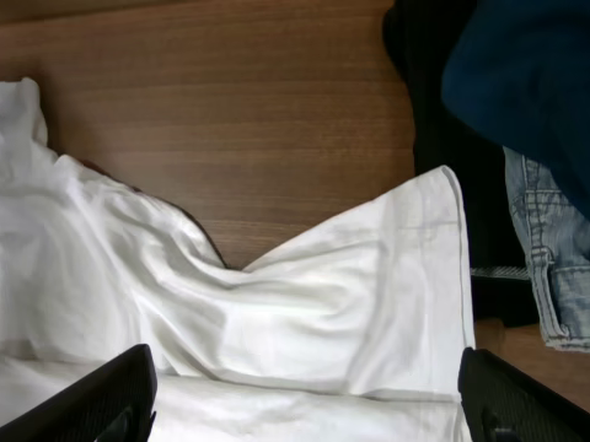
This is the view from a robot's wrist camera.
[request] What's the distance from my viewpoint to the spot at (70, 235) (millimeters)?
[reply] 398 millimeters
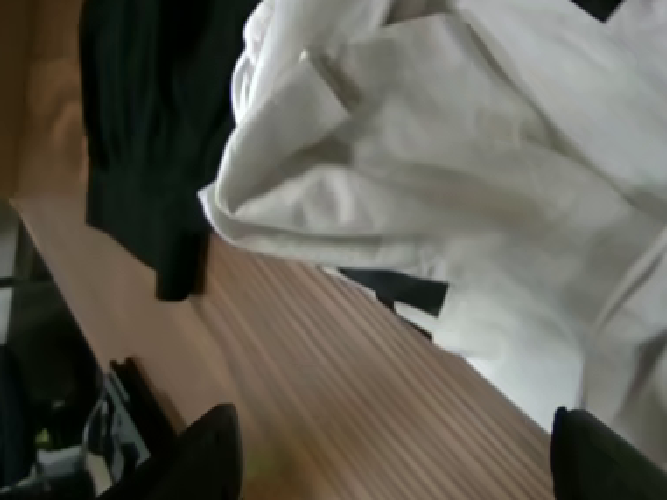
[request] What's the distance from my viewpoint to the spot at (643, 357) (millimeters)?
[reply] 173 millimeters
